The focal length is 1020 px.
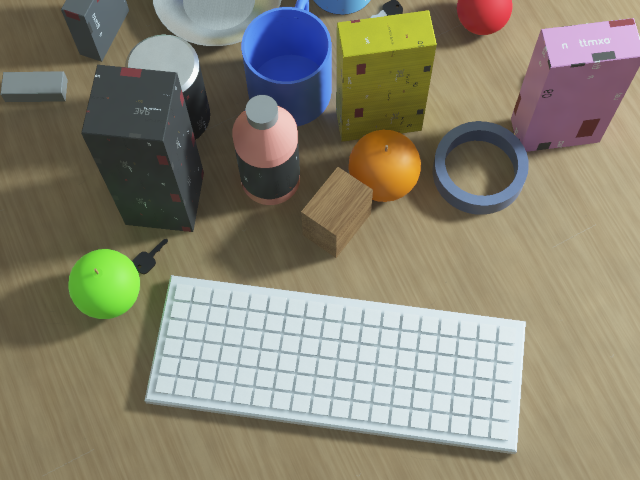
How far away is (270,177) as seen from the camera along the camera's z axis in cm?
101.3

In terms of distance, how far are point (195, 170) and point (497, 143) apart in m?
0.322

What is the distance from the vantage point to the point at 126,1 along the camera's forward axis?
117.2cm

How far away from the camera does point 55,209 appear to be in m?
1.076

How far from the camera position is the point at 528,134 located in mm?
1056

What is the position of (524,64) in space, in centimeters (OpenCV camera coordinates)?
(22.7, -19.5, 113.5)

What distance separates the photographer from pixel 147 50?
101.9cm

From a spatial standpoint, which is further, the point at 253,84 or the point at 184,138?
the point at 253,84

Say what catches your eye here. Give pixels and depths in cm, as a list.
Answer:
- box [383, 73]: 98.2 cm
- key [390, 9]: 115.9 cm

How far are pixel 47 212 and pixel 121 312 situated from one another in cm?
15.4

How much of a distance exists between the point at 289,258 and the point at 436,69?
0.275 metres

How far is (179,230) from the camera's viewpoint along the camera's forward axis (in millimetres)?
1064

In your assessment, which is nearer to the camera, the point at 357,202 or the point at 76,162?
the point at 357,202

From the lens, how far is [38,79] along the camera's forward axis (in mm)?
1113

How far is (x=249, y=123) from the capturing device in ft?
3.135

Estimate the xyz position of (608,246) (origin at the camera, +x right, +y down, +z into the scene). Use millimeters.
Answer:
(297, 7, 1053)

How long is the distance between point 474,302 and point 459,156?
0.164 metres
